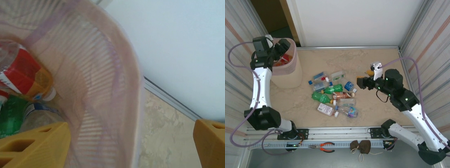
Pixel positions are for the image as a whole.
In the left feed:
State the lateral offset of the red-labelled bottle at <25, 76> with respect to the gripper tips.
Left by 5.6 inches.

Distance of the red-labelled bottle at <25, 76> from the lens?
8.4 inches.

